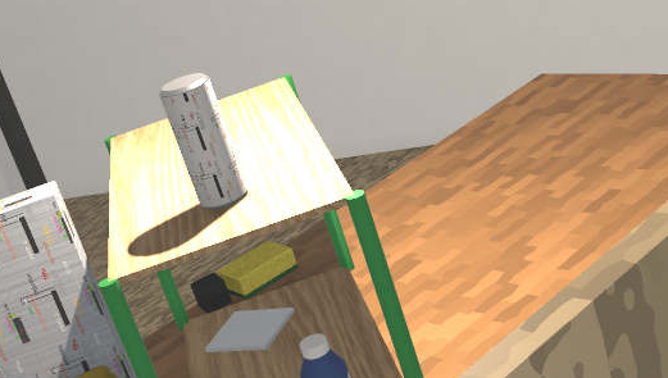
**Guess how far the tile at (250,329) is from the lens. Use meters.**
approx. 1.6 m

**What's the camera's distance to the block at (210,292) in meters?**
approx. 1.7 m

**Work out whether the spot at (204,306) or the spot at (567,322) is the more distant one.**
the spot at (204,306)

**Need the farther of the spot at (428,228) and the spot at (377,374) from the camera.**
the spot at (428,228)

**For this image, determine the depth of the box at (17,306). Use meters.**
approx. 1.4 m

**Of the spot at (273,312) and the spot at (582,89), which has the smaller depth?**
the spot at (273,312)

